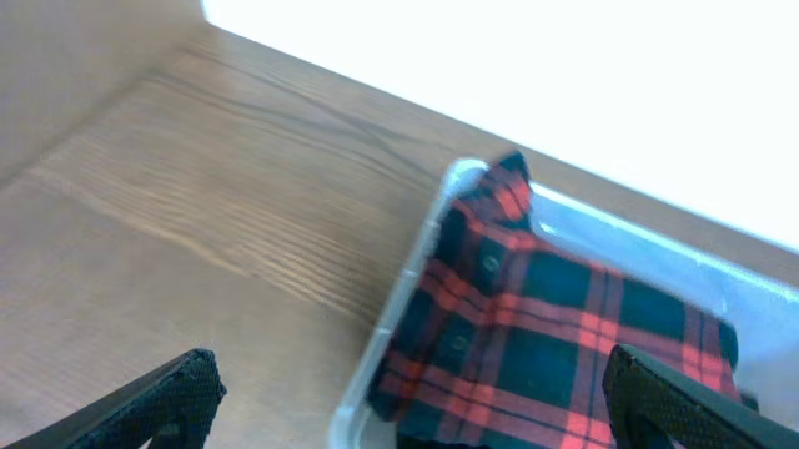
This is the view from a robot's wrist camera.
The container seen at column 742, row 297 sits 16.5 in from the gripper's fingertips.
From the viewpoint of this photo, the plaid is 12.6 in away.
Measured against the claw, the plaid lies right.
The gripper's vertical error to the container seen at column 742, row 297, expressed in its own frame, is 5.9 in down.
